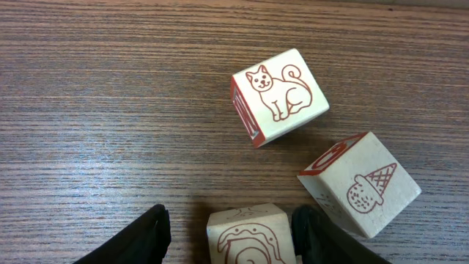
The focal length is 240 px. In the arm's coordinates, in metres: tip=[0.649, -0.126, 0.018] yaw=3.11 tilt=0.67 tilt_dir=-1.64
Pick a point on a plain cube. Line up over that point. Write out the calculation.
Plain cube: at (248, 231)
Going straight down, the gripper lands at: (232, 216)
Error right in the image ≈ 0.005 m
Error up in the image ≈ -0.004 m
Image right, in the arm's axes = (cos(yaw), sin(yaw)) = (cos(3.11), sin(3.11)) = (-1.000, 0.032)
Image up, in the arm's axes = (-sin(yaw), cos(yaw)) = (-0.032, -1.000)
Move = error right · image right + error up · image up = 0.005 · (-1.000, 0.032) + (-0.004) · (-0.032, -1.000) = (-0.005, 0.004) m
Goal = tip + move = (0.649, -0.126) + (-0.005, 0.004) = (0.644, -0.122) m
Distance to move = √((-0.005)² + 0.004²) = 0.006 m
Lined up to begin with (within 0.02 m)? 0.006 < 0.02, so yes
